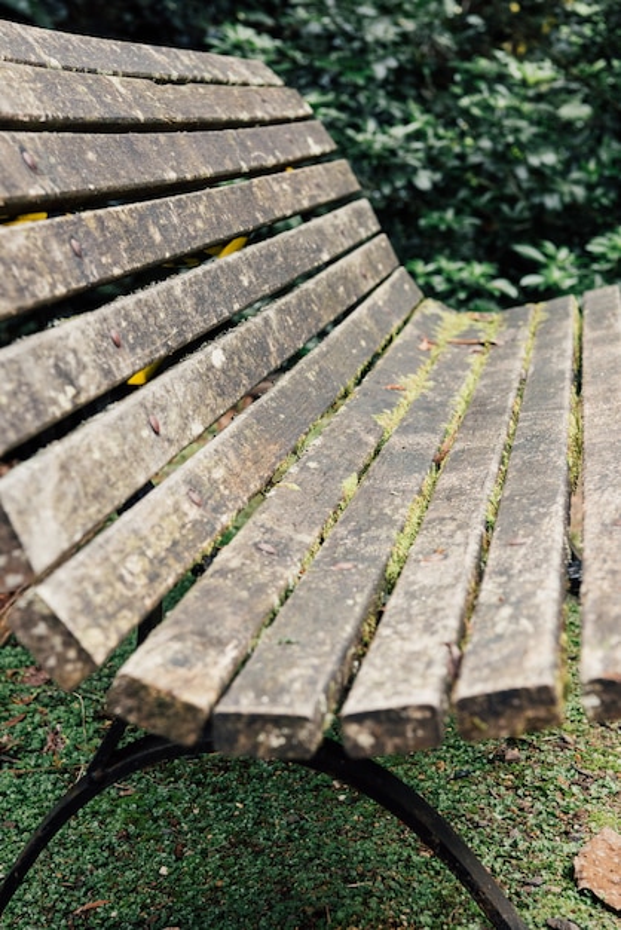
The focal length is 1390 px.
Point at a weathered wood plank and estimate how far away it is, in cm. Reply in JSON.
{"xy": [439, 577], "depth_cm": 142.4}
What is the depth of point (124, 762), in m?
1.479
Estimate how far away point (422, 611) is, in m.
1.361
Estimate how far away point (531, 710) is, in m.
1.213
